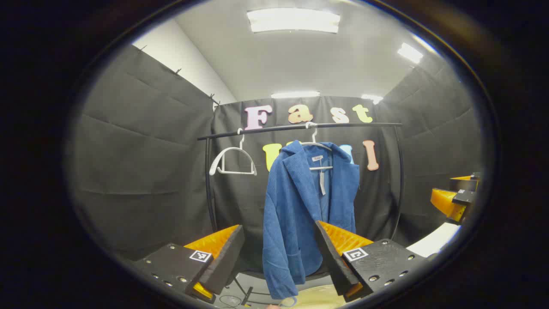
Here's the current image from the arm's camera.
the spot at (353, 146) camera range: 101 centimeters
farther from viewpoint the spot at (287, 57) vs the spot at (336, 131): the spot at (287, 57)
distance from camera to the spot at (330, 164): 53 centimeters
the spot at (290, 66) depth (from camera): 192 centimeters
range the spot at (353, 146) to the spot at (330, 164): 66 centimeters
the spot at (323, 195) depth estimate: 49 centimeters
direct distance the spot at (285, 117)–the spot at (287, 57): 148 centimeters
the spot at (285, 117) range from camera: 129 centimeters
